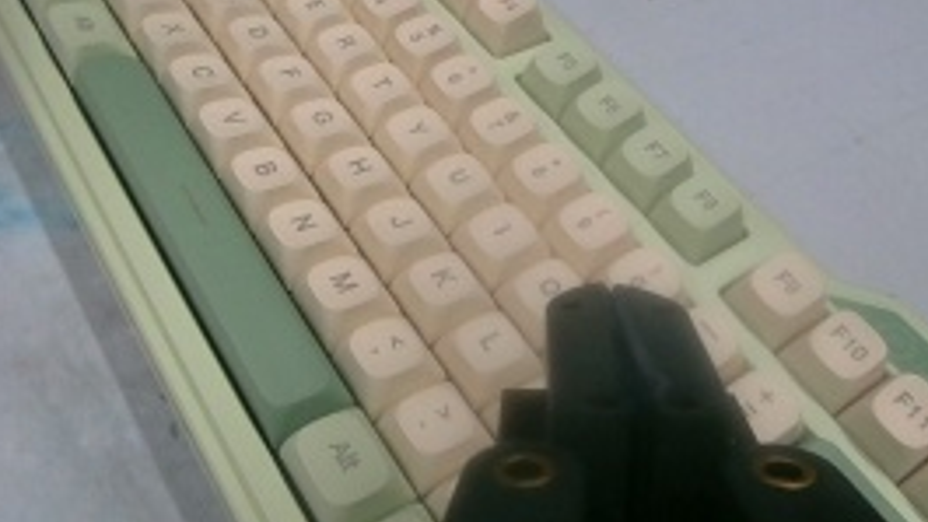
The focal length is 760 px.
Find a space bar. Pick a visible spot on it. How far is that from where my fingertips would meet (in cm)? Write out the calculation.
Where the fingertips would meet: pixel (608, 373), depth ≈ 11.2 cm
Space bar: pixel (278, 366), depth ≈ 15.0 cm
Ahead = object depth - fingertip depth = 15.0 - 11.2 = 3.8 cm
Right of the fingertips ≈ -6.2 cm
Down from the fingertips ≈ 0.1 cm
Distance = √(ahead² + right² + down²) = √(3.8² + (-6.2)² + 0.1²) = 7.3 cm
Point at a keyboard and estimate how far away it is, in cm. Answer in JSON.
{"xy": [362, 155], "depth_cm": 18.3}
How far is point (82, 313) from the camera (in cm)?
18.0
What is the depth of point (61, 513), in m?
0.154
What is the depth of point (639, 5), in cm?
29.8
